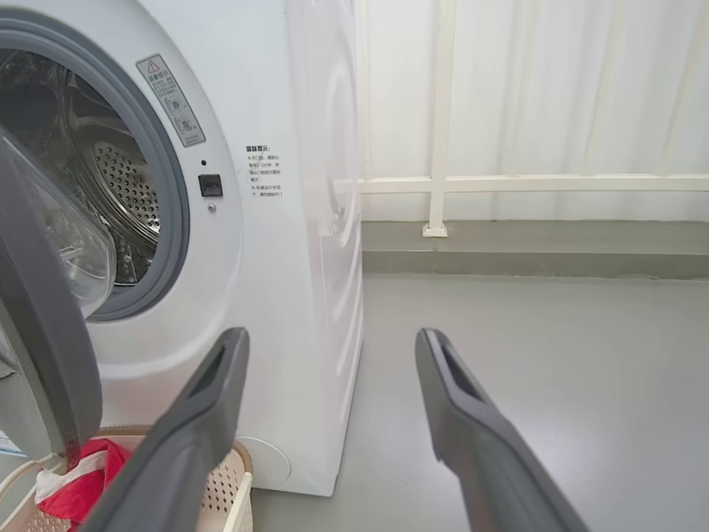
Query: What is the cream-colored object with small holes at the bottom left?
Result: It is a laundry basket.
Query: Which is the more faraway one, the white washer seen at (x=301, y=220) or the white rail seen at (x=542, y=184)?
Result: white rail
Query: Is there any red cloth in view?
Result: Yes, at the lower left.
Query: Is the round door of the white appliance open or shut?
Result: Open.
